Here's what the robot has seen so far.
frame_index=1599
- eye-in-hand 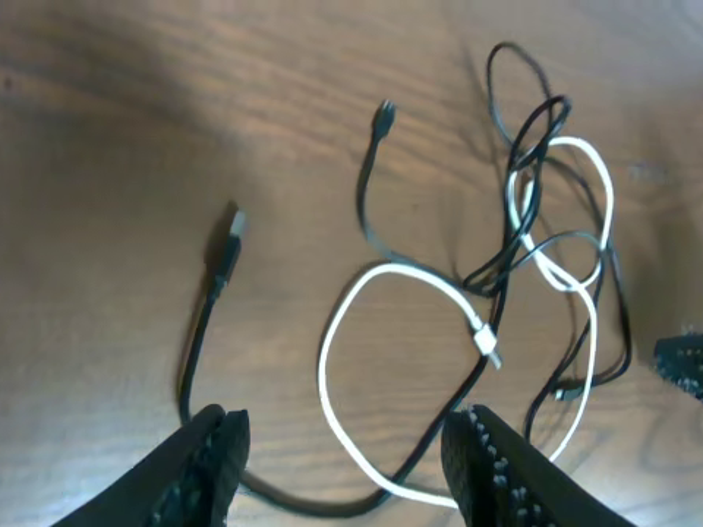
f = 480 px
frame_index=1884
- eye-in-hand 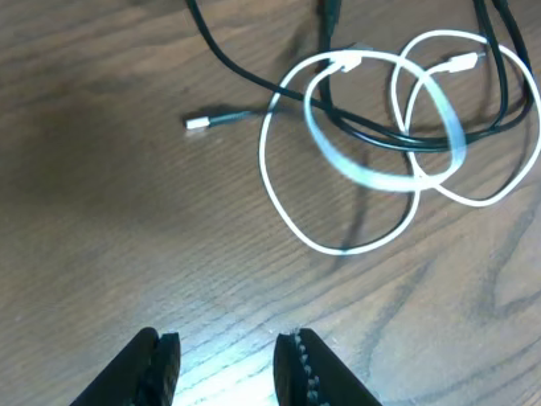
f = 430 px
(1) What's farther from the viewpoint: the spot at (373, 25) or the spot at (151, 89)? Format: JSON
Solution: {"value": "spot at (373, 25)"}
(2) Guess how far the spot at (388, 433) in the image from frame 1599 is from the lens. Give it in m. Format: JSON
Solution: {"value_m": 0.271}
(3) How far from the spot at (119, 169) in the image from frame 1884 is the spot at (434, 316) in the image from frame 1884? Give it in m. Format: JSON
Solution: {"value_m": 0.207}
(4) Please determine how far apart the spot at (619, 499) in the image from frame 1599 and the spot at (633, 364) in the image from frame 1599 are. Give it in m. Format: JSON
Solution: {"value_m": 0.111}
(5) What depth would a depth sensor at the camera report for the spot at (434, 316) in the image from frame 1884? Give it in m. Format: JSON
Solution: {"value_m": 0.271}
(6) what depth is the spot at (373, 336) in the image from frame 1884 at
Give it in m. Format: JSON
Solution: {"value_m": 0.259}
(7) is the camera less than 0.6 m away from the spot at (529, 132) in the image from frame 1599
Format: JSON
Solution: {"value": true}
